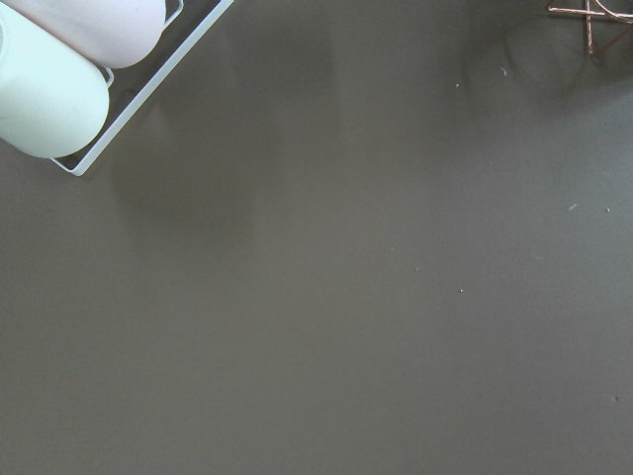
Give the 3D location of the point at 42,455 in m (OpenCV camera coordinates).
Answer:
(-0.217, 0.170, 0.361)

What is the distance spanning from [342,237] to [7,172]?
0.286 meters

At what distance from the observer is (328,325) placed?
385 millimetres

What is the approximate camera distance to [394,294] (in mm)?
391

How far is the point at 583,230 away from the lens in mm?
406

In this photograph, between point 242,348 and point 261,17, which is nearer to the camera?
point 242,348

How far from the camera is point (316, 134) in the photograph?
0.402m

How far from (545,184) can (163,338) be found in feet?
1.164

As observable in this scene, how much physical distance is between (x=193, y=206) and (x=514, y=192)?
28.0cm

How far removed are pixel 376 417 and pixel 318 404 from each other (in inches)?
1.91

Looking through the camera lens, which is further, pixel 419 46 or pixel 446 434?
pixel 419 46

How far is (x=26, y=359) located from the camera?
14.51 inches

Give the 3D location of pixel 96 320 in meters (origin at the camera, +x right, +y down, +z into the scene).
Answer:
(-0.180, 0.065, 0.375)

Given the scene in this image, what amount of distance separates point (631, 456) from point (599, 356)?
0.286 feet

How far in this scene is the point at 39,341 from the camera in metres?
0.371

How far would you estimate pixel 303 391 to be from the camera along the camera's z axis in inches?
14.89

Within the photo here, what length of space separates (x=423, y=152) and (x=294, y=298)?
17.0 centimetres

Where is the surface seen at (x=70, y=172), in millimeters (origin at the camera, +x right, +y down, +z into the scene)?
(-207, -57, 386)

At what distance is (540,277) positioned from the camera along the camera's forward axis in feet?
1.312

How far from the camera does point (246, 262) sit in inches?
15.23
